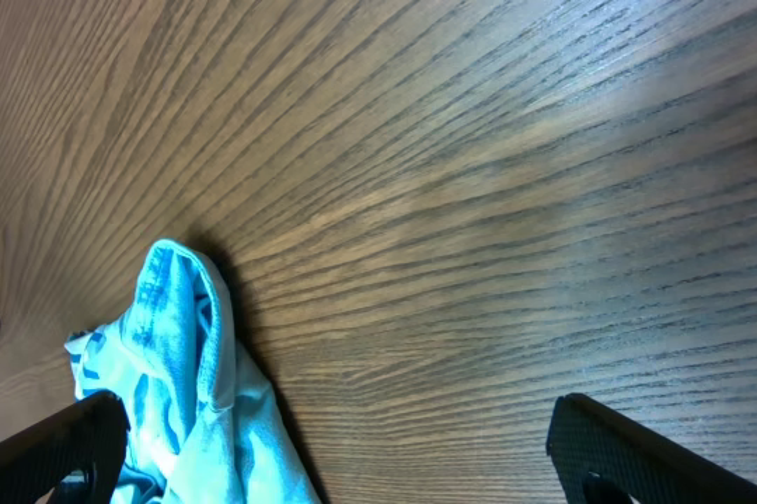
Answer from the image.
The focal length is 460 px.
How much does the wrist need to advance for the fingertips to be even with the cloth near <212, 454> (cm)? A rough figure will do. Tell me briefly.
Something like 10 centimetres.
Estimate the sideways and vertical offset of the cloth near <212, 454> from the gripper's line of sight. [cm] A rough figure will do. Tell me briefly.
7 centimetres left and 12 centimetres down, roughly.
